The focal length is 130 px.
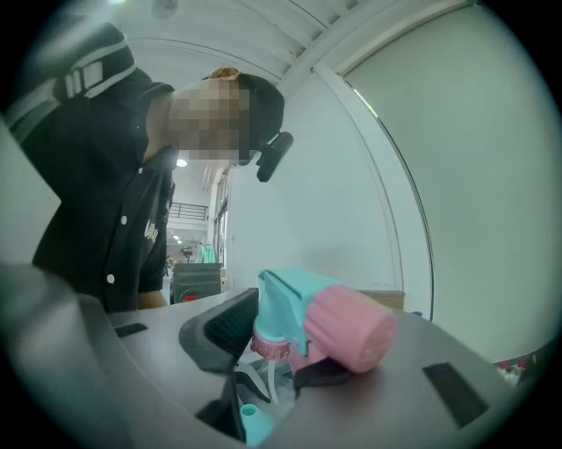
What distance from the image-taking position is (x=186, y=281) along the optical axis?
3.527 ft

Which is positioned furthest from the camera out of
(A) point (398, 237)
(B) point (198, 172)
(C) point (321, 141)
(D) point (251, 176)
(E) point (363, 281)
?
(B) point (198, 172)

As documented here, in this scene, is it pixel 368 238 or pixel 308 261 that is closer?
pixel 368 238

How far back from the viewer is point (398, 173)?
0.378 meters

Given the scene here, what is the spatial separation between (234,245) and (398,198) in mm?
1997

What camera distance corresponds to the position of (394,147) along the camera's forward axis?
38.7cm

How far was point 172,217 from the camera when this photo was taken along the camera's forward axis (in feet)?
14.959

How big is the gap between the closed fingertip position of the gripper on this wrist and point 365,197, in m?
0.571

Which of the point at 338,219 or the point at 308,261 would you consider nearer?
the point at 338,219

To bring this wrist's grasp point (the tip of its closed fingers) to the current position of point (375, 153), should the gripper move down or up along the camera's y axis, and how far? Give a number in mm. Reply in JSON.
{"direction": "up", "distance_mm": 344}

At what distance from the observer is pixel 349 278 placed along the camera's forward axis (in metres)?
0.526

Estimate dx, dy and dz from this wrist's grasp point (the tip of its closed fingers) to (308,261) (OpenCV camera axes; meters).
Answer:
(0.173, 0.173, 0.635)

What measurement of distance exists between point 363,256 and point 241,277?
58.42 inches

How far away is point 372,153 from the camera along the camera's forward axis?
460mm

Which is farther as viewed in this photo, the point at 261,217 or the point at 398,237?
the point at 261,217

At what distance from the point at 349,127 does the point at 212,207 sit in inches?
227.70

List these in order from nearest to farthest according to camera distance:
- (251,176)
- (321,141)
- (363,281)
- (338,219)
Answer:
(363,281) → (338,219) → (321,141) → (251,176)

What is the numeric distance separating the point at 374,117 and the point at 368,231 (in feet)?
1.702

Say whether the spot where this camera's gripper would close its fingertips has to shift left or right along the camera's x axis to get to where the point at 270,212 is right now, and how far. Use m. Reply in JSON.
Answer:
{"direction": "left", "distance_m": 0.079}

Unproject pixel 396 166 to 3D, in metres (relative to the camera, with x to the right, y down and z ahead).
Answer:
(0.434, -0.210, 0.381)

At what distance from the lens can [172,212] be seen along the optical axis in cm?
460.5

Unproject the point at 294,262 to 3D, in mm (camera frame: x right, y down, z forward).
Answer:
(96, 260, 839)

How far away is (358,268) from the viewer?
501 mm

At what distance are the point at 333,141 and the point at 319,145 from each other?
0.105 metres

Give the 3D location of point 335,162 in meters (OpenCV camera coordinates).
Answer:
(0.295, -0.321, 0.649)

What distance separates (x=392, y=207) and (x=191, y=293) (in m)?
1.592

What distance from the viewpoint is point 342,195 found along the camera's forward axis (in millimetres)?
603
